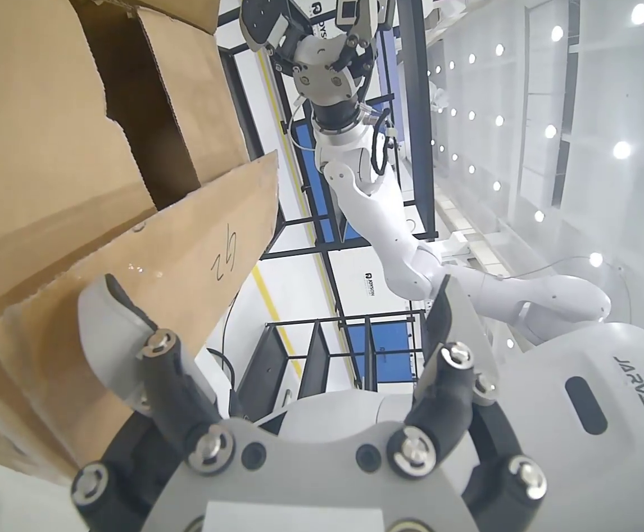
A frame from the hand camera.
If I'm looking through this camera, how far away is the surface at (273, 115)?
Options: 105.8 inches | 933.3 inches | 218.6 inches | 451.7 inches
105.8 inches
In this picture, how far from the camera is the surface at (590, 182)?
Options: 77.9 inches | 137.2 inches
137.2 inches
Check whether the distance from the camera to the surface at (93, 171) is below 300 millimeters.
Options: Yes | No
Yes
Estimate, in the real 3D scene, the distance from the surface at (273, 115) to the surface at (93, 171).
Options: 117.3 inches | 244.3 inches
117.3 inches
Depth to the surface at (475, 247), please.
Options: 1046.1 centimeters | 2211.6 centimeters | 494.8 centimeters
494.8 centimeters
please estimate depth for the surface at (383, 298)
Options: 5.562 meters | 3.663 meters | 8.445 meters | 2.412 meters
3.663 meters
